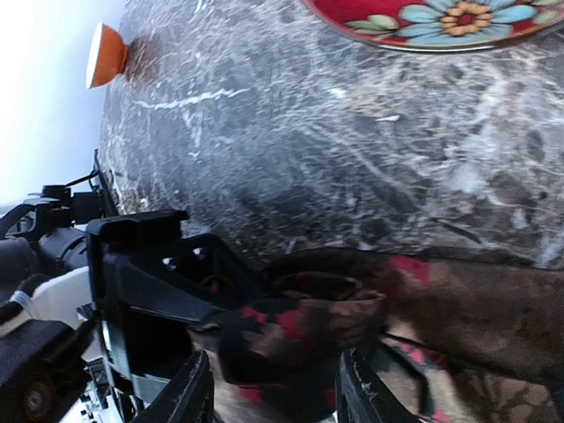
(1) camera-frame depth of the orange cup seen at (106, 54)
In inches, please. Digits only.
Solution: 14.9
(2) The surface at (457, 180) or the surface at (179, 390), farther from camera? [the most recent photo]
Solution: surface at (457, 180)
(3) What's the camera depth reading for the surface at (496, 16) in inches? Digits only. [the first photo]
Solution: 2.5
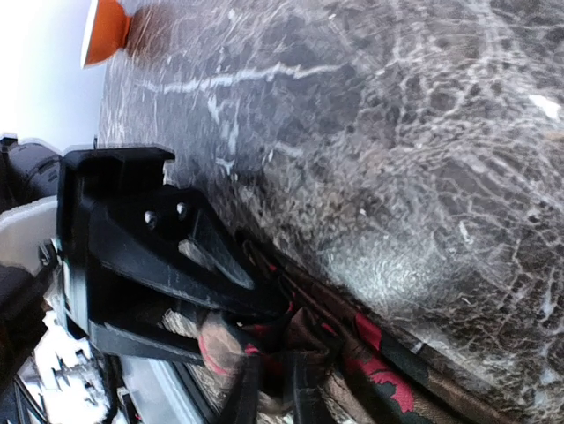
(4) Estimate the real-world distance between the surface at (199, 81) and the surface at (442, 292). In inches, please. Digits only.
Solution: 6.9
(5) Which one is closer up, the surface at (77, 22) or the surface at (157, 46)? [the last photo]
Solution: surface at (157, 46)
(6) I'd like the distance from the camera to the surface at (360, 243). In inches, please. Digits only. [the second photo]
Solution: 3.9
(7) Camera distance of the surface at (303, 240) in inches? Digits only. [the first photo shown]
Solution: 6.0
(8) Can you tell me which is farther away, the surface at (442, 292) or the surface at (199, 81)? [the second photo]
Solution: surface at (199, 81)
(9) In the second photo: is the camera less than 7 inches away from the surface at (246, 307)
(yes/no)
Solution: Yes.
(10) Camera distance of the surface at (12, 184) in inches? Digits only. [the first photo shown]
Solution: 21.2
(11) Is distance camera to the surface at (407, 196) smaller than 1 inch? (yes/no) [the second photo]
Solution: No.
